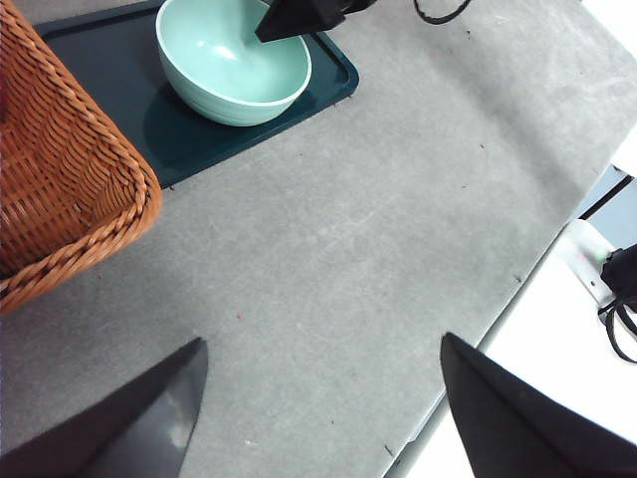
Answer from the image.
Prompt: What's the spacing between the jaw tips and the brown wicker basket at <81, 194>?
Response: 24.2 cm

